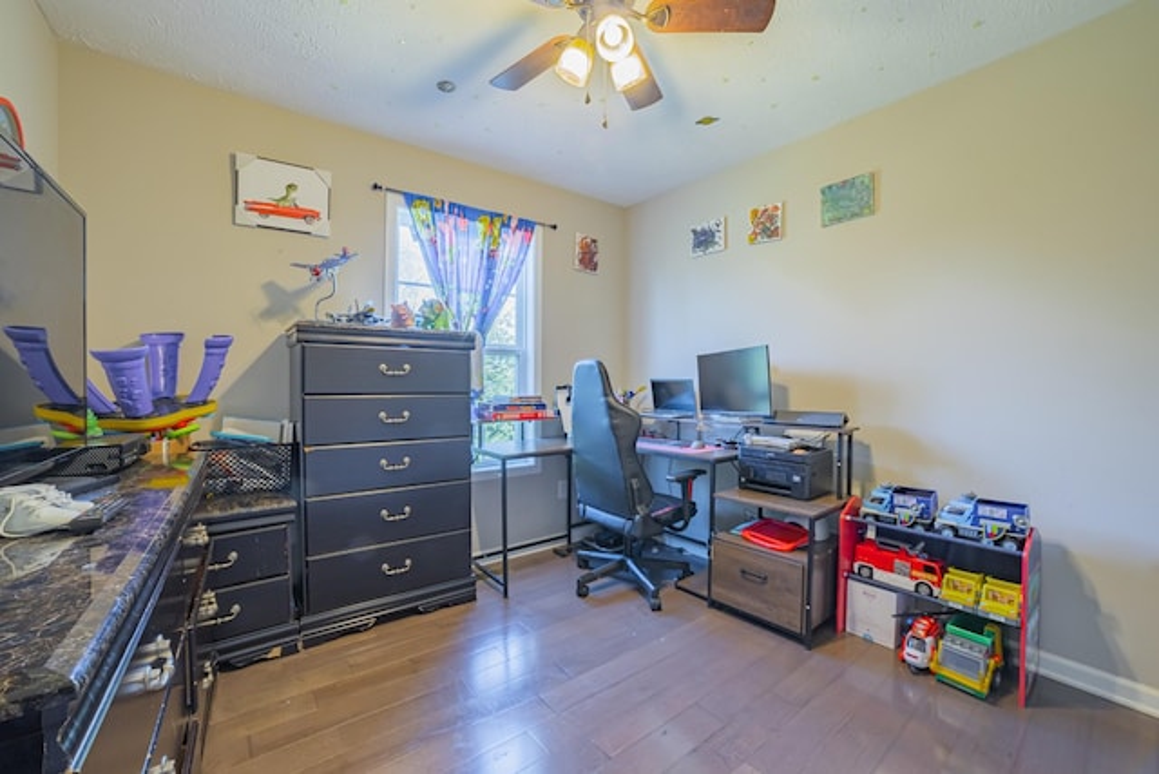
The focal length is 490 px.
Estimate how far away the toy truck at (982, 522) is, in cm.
192.6
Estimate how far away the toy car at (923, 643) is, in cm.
195.7
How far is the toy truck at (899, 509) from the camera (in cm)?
214.3
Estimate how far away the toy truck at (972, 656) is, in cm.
185.6
